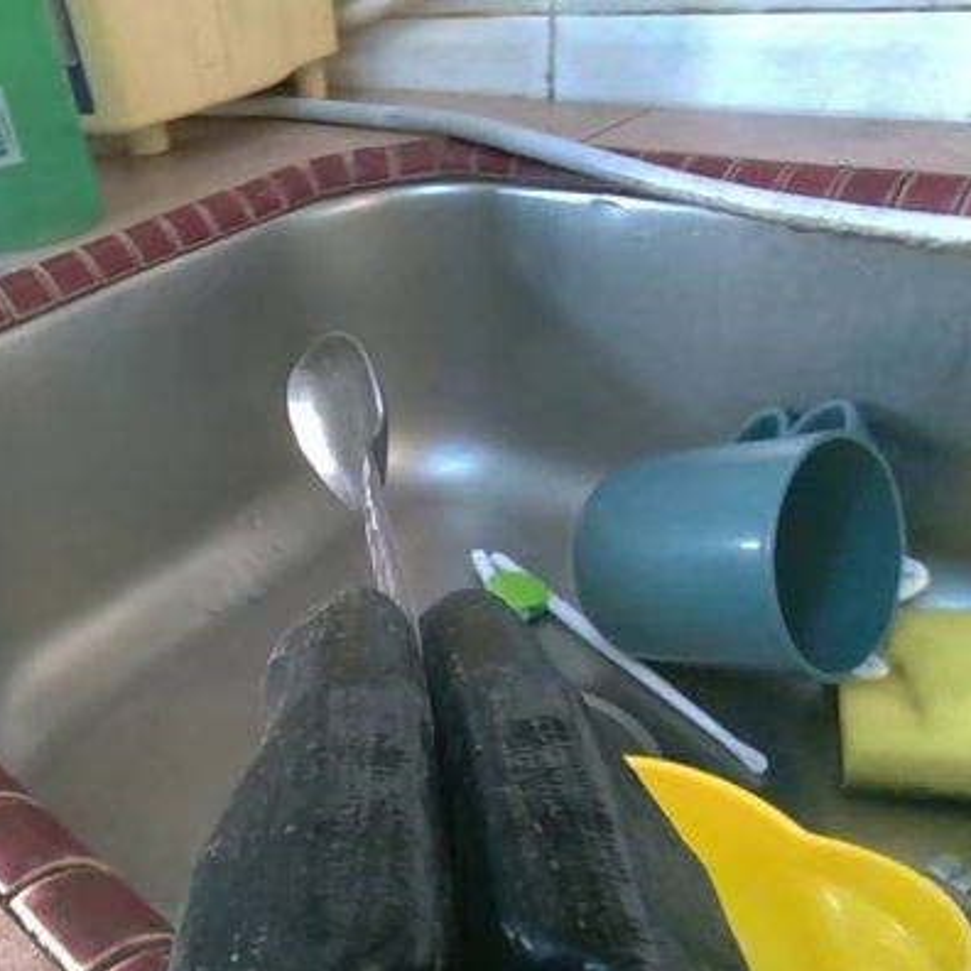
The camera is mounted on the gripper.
> How wide do my fingers need to spread to hold the blue cup at (746, 552)?
1) 4cm
2) 7cm
3) 12cm
4) 21cm
2) 7cm
> Distance from the metal spoon at (354, 415) to the yellow dish at (861, 955)?
1) 27cm
2) 16cm
2) 16cm
> I need the length of the blue cup at (746, 552).
1) 11cm
2) 23cm
1) 11cm
> Who is nearer to the camera, the blue cup at (746, 552) or the yellow dish at (861, 955)?
1) the yellow dish
2) the blue cup
1) the yellow dish
